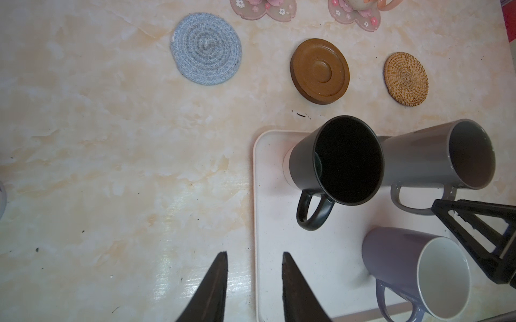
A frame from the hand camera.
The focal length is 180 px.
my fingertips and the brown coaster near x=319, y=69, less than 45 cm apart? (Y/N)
Y

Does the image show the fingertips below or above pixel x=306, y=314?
above

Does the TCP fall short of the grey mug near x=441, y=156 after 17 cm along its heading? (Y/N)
N

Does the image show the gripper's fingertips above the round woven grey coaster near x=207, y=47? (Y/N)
N

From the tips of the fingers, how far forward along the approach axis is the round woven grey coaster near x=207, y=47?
10.0 in

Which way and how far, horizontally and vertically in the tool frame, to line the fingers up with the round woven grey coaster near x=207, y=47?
left: 2.7 in; up: 4.1 in

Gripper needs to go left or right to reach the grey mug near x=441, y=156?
right

